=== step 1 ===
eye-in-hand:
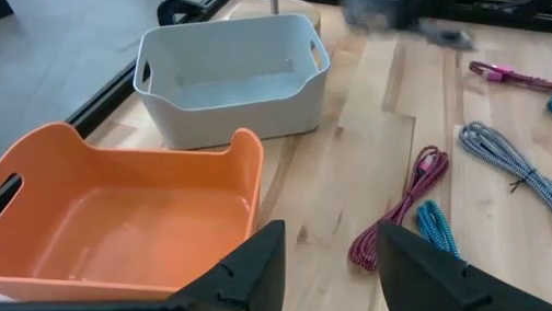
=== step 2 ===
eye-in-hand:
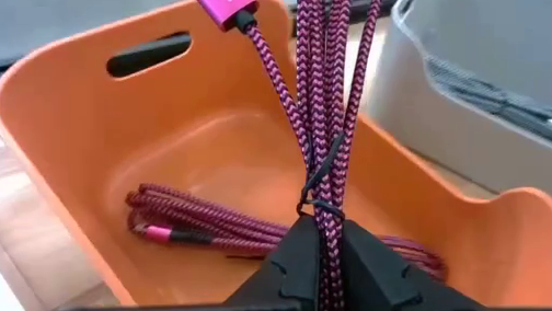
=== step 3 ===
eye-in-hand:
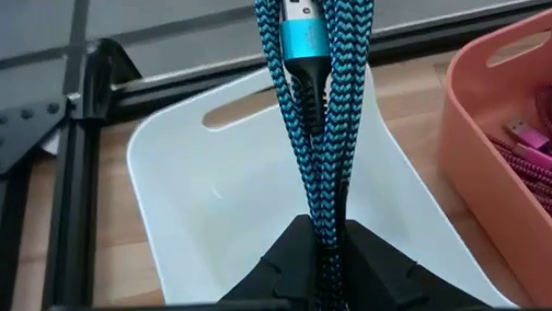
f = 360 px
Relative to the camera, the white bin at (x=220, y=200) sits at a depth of 24.3 centimetres.
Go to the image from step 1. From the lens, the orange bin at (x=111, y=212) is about 33.9 centimetres away.
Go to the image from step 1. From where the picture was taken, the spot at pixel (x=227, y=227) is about 32.0 centimetres away.
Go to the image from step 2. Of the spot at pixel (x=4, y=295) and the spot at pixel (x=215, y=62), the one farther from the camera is the spot at pixel (x=215, y=62).
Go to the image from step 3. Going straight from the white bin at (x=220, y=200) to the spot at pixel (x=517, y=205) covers 17.4 centimetres.
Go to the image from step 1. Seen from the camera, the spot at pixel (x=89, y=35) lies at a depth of 257.9 centimetres.
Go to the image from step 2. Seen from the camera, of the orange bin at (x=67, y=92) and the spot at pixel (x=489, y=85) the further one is the spot at pixel (x=489, y=85).
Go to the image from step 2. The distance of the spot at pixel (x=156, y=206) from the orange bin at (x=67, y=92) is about 6.3 centimetres.
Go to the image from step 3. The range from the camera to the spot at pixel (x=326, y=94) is 9.4 centimetres.
